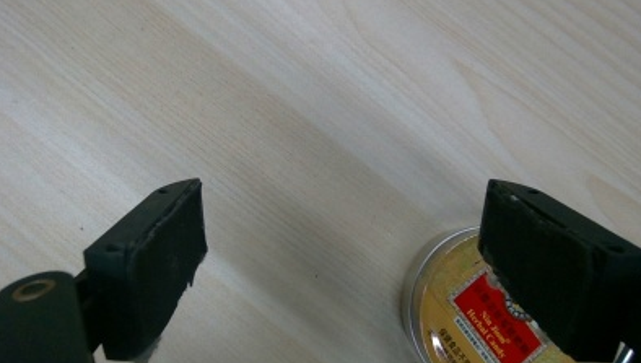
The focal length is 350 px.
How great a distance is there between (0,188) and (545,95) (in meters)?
0.255

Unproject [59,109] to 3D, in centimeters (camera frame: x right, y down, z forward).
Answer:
(-11.5, -3.1, 15.1)

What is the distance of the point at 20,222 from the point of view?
145 mm

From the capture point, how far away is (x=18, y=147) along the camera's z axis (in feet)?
0.484

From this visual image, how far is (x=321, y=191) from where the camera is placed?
6.32 inches

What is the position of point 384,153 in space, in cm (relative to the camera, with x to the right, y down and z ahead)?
(3.0, -1.3, 16.6)

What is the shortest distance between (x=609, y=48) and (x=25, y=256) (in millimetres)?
295

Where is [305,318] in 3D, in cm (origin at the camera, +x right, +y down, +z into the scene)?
(-0.7, 6.0, 15.5)

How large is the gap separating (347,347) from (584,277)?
0.367ft

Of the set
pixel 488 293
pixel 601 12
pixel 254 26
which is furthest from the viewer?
pixel 601 12

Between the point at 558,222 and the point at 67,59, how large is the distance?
19.1 centimetres

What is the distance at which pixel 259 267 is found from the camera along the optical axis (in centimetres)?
15.4

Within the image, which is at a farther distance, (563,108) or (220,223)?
(563,108)

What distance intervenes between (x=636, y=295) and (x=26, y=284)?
107mm

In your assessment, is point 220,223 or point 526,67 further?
point 526,67

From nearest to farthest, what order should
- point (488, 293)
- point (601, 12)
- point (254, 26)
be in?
point (488, 293)
point (254, 26)
point (601, 12)

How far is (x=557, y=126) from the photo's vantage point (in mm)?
178

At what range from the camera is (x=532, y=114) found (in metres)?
0.177

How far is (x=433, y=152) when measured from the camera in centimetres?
16.9

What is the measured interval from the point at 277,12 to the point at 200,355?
0.158 meters

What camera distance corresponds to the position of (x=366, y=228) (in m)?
0.161

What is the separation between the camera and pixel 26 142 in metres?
0.148

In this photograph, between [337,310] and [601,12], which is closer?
[337,310]
